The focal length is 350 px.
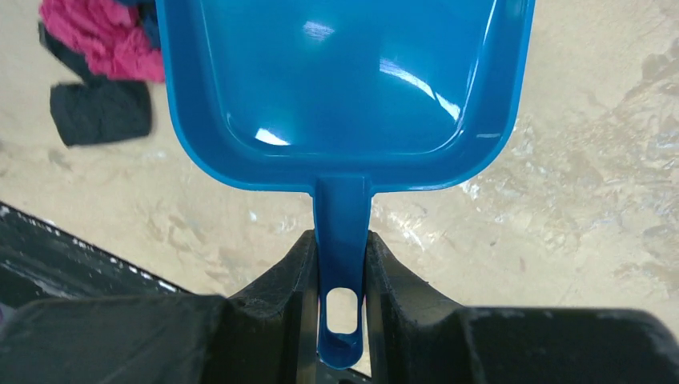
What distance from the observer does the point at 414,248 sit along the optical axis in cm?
31.9

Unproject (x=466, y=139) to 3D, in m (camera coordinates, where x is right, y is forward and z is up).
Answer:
(0.046, 0.132, 0.022)

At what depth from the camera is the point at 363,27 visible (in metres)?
0.121

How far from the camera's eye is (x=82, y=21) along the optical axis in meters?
0.247

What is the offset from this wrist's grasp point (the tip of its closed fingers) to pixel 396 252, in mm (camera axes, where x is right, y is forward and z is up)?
(49, 173, -25)

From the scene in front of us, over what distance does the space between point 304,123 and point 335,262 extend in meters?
0.054

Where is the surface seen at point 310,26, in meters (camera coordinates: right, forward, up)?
(-0.013, 0.121, 0.060)

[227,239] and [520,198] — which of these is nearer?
[520,198]

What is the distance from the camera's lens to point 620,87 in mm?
264

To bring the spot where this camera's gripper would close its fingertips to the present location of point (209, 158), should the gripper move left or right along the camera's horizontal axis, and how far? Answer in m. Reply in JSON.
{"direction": "left", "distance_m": 0.046}

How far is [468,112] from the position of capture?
5.17 inches

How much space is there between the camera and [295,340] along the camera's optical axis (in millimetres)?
78

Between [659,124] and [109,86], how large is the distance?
44.2 centimetres

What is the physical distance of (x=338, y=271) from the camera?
0.426 ft

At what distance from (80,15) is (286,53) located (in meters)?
0.223

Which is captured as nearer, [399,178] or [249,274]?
[399,178]

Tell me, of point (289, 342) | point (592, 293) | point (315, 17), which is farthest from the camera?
point (592, 293)

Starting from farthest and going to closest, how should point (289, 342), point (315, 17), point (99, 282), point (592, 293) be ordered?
point (99, 282)
point (592, 293)
point (315, 17)
point (289, 342)

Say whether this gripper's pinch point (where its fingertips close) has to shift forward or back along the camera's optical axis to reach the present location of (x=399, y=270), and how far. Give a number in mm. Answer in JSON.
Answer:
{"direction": "back", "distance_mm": 46}

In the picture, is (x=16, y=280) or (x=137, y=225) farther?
(x=16, y=280)

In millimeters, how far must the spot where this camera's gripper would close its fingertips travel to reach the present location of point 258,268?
211

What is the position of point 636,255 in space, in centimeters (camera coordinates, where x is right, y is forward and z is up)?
(25.9, 30.7, -5.3)

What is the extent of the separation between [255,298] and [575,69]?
11.57 inches

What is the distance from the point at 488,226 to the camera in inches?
12.10

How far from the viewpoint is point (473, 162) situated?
122mm

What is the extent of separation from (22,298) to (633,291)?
607mm

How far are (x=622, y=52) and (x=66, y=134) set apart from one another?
1.490ft
